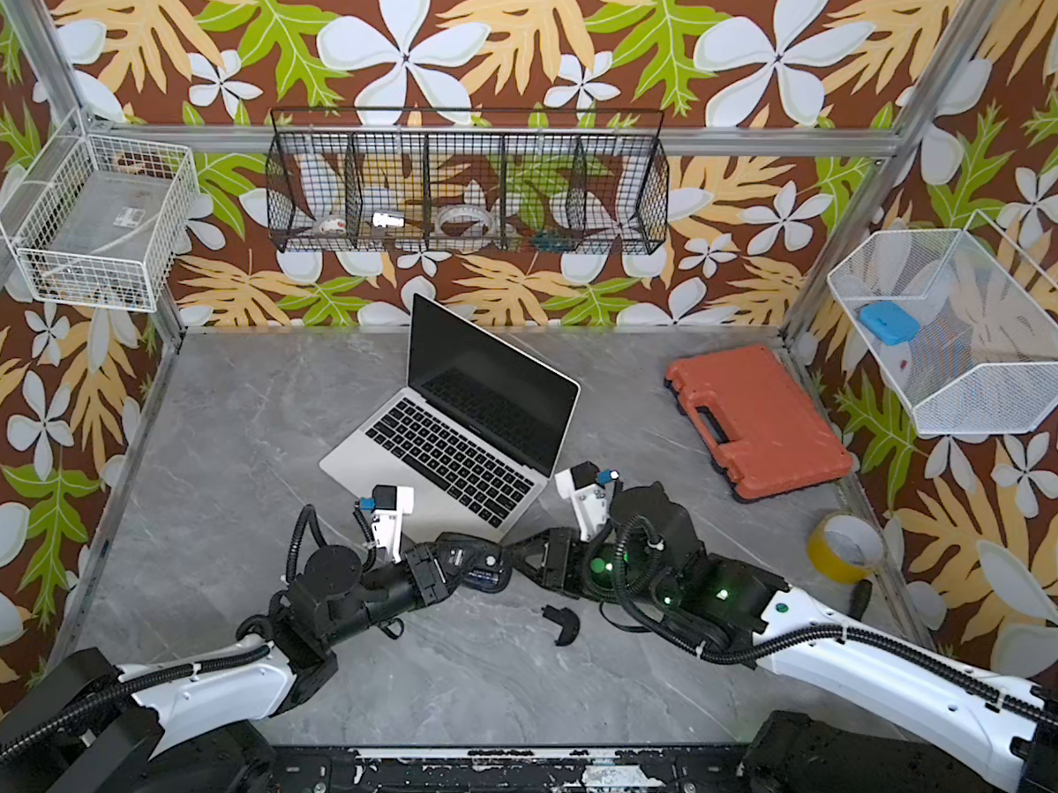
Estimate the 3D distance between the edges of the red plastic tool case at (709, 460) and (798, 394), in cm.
19.8
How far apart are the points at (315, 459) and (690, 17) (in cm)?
81.8
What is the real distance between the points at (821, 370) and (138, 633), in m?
1.210
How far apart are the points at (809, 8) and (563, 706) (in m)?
0.940
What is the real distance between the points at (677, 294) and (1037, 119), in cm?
54.1
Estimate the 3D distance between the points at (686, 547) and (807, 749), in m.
0.248
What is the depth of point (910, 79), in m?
0.898
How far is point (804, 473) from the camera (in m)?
0.967
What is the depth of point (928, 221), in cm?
90.6
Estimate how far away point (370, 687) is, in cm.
83.7
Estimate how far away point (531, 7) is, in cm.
81.7
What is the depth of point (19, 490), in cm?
82.0
